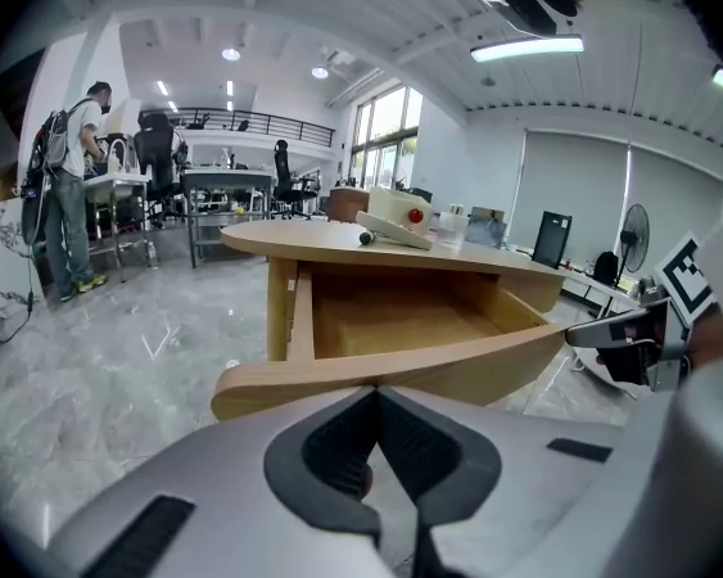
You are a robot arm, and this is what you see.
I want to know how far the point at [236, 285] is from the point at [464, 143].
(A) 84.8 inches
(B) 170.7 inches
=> (B) 170.7 inches
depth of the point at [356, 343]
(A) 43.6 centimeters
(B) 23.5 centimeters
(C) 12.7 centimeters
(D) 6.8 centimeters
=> (B) 23.5 centimeters
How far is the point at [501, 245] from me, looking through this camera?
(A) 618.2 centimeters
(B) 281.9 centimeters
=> (B) 281.9 centimeters
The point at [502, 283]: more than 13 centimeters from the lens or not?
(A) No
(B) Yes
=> (B) Yes
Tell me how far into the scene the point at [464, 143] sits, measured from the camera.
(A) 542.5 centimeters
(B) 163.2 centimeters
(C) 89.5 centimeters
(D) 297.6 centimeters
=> (D) 297.6 centimeters
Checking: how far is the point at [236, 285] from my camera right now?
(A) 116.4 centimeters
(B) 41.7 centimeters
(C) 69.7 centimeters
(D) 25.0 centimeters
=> (A) 116.4 centimeters
